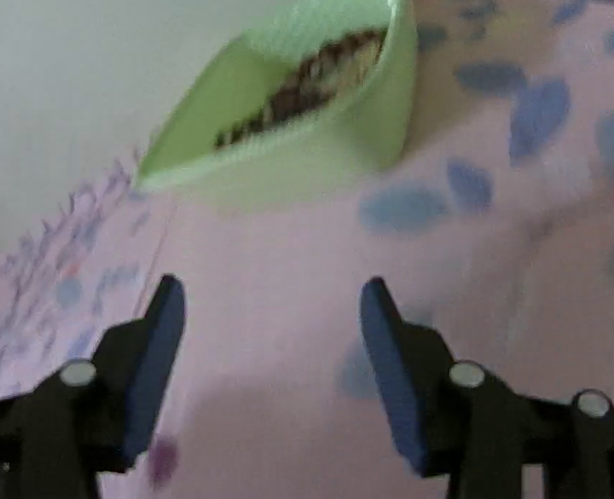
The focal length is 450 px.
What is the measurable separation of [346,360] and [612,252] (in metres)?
0.104

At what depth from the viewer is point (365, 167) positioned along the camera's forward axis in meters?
0.202

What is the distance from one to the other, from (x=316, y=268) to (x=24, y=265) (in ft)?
1.529

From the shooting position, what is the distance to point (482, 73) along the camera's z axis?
0.677 ft

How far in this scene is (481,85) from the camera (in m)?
0.203

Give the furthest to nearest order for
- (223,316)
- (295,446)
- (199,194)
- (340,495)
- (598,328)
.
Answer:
1. (199,194)
2. (223,316)
3. (295,446)
4. (340,495)
5. (598,328)

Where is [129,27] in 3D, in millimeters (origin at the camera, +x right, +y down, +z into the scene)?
(-150, -186, 320)

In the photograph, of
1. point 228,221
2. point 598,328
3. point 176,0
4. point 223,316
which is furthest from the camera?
point 176,0

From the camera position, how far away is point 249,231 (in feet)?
0.817

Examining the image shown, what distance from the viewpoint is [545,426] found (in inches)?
2.93

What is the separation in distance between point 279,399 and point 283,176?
0.104 metres

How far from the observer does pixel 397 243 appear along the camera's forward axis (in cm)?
18.3

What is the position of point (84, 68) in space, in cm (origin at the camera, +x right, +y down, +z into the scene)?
(-20.5, -16.3, 34.9)

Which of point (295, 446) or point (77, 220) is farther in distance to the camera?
point (77, 220)

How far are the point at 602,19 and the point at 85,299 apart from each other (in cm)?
40.1

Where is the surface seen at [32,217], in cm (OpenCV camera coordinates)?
(-37.1, -3.3, 52.0)

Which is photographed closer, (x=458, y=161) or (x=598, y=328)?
(x=598, y=328)

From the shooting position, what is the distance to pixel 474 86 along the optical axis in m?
0.206

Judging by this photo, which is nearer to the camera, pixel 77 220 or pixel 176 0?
pixel 176 0

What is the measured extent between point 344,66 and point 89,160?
31.1cm

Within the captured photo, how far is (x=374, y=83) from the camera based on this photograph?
0.163 meters

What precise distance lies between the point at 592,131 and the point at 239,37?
27.6 cm

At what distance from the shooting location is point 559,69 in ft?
0.574
